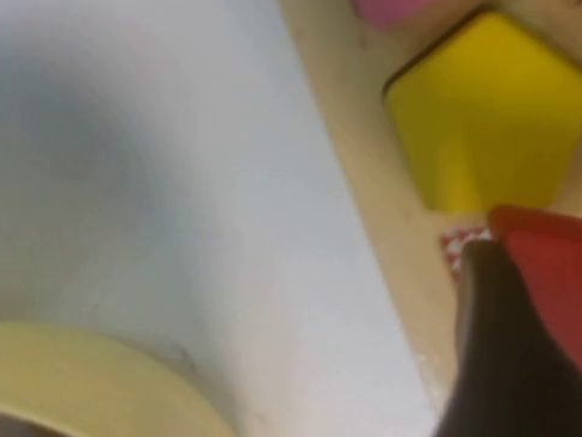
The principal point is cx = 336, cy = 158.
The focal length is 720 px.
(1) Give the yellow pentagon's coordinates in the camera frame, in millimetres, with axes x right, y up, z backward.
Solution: (30, 10, -140)
